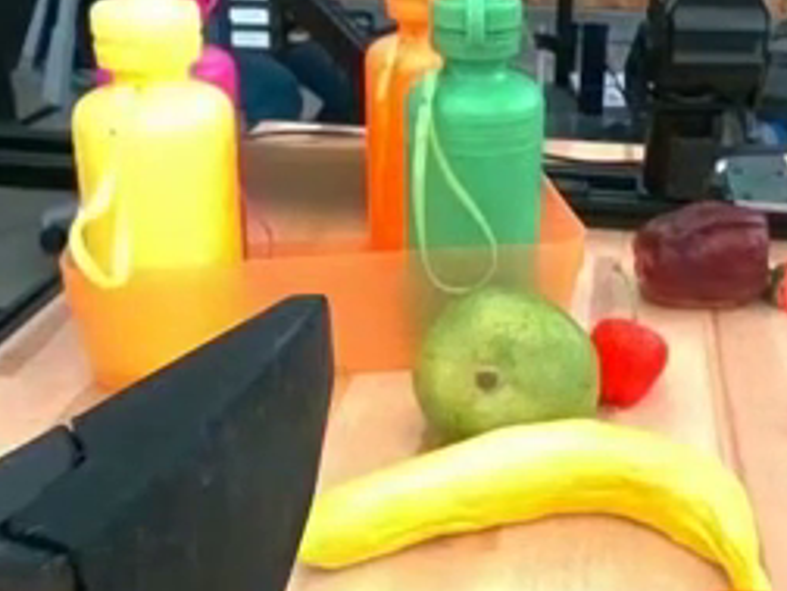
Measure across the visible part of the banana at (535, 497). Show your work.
Real span ≈ 15.5 cm
Opposite edges: (338, 487), (750, 509)
Span in pixels = √((750 - 338)² + (509 - 487)²) = 413 px
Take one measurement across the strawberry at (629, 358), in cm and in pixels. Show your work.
Real span ≈ 4.0 cm
Opposite edges: (629, 320), (629, 404)
Span in pixels = 404 - 320 = 84 px
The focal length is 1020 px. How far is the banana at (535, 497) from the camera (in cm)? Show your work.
Depth = focal length × real span / span in pixels = 1020 × 15.5 / 413 = 38.3 cm
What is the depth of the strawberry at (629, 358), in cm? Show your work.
Depth = focal length × real span / span in pixels = 1020 × 4.0 / 84 = 48.6 cm
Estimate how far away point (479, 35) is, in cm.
49.6
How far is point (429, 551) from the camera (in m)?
0.390
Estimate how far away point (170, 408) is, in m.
0.078
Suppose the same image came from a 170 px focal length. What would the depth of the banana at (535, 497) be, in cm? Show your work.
Depth = focal length × real span / span in pixels = 170 × 15.5 / 413 = 6.4 cm
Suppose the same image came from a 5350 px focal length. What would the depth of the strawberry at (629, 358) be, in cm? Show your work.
Depth = focal length × real span / span in pixels = 5350 × 4.0 / 84 = 254.8 cm
